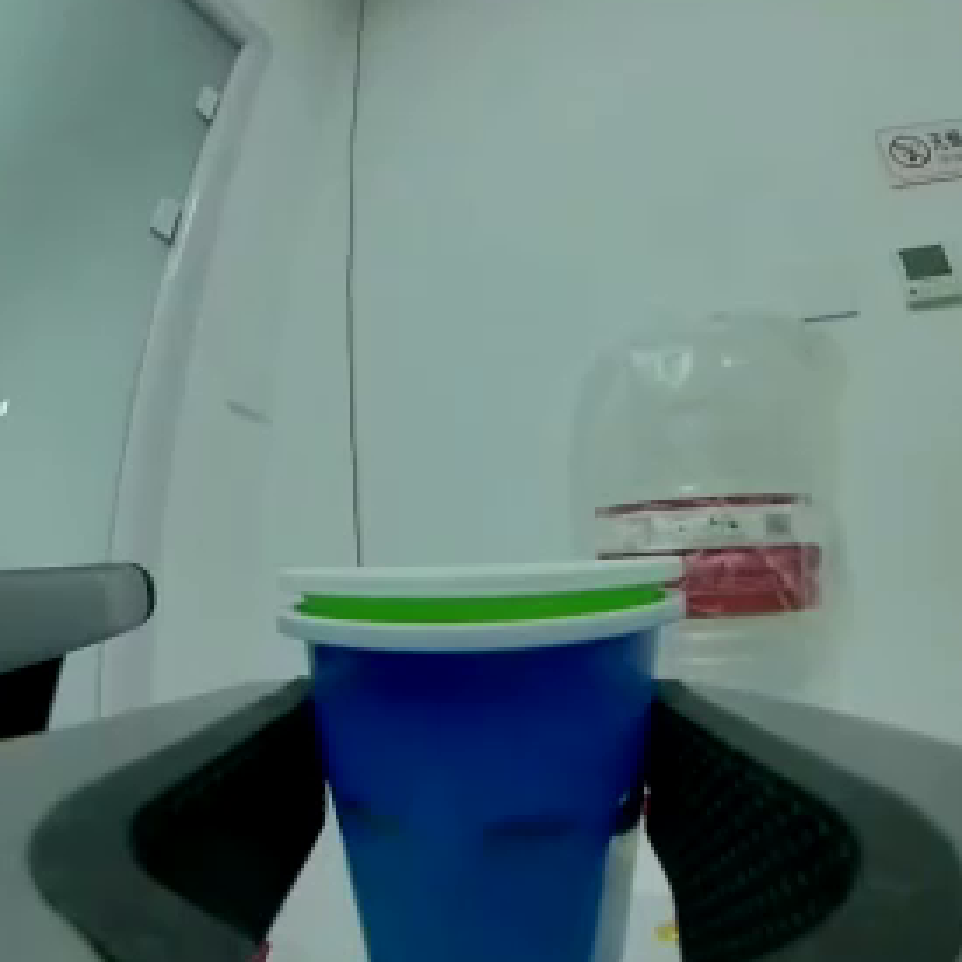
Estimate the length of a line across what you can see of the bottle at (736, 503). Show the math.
True size: about 25.3 cm
Edges: (571, 503), (834, 503)
Apparent size = 834 - 571 = 263 px
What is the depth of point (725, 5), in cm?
87.0
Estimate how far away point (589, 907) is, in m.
0.078
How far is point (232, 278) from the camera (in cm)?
99.7
